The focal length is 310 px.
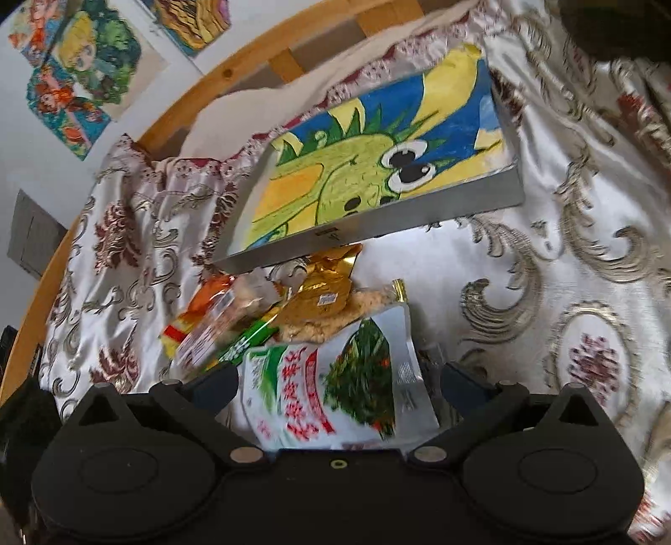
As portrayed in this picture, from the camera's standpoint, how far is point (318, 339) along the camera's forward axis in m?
0.23

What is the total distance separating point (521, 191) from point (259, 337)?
0.806ft

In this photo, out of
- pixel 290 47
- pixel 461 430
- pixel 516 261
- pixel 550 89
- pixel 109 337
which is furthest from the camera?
pixel 290 47

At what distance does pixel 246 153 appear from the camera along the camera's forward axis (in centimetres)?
51.3

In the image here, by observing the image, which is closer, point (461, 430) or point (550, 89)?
point (461, 430)

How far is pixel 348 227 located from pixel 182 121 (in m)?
0.61

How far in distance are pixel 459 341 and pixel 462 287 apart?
36mm

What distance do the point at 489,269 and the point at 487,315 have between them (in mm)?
32

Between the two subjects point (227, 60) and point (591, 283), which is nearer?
point (591, 283)

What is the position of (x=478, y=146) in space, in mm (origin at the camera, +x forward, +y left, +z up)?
(235, -121, 124)

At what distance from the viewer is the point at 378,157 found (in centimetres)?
33.2

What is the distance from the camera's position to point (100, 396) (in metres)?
0.07

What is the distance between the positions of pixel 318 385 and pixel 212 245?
11.95 inches

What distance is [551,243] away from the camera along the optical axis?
184 millimetres

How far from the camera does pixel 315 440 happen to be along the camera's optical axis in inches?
7.92

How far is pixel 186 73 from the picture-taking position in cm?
53.9

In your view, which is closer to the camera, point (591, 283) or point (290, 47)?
point (591, 283)

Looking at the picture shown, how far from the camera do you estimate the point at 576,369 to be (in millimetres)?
142

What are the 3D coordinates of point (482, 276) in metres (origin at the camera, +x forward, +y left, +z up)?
(0.196, -0.096, 0.009)

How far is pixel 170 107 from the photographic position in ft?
1.84

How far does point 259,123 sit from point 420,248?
0.45m

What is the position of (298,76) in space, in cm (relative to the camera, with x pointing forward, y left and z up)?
(51.2, 8.1, 42.1)

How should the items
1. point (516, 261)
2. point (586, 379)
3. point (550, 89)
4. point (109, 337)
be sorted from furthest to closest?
point (109, 337), point (550, 89), point (516, 261), point (586, 379)
